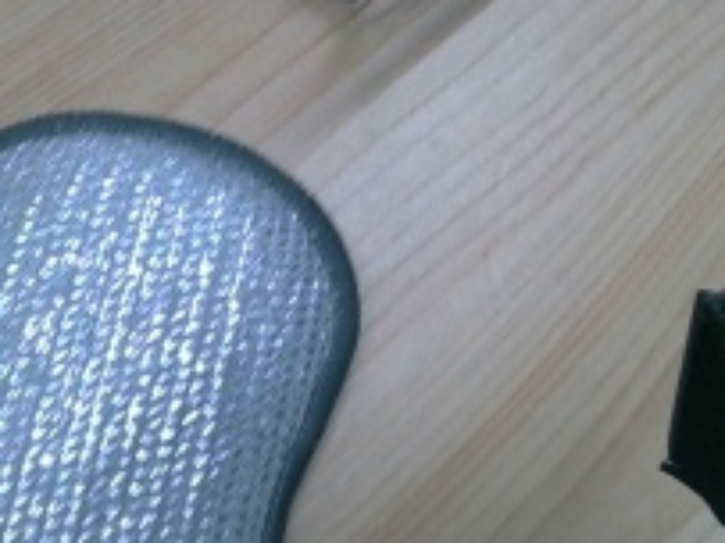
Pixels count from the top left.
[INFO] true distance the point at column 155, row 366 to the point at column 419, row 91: 0.092m.
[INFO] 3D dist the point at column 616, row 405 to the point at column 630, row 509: 0.022m.
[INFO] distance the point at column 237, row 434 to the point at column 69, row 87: 0.094m.
